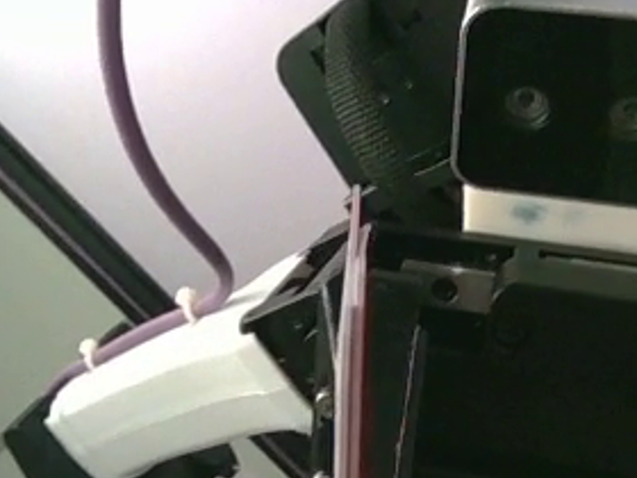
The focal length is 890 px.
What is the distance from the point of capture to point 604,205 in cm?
17.4

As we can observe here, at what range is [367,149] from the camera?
254 millimetres

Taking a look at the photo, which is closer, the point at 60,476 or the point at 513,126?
the point at 513,126

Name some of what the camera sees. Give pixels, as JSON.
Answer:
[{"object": "card", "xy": [353, 419]}]

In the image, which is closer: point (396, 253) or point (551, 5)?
point (551, 5)

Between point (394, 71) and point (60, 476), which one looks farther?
point (60, 476)

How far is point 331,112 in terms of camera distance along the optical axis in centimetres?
27.0

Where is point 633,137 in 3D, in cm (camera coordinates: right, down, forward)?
(5.6, -1.8, 15.9)

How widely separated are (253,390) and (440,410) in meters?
0.187

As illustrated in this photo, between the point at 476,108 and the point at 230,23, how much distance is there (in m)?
0.526

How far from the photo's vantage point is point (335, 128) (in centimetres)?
27.3

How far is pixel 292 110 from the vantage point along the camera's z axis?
68.0 cm

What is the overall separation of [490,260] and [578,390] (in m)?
0.032

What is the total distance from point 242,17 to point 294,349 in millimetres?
388

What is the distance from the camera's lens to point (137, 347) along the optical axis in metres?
0.428

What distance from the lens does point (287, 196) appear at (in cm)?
71.5

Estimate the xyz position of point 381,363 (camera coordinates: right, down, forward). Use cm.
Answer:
(1.1, 2.2, 16.0)

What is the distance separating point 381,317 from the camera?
0.540 ft
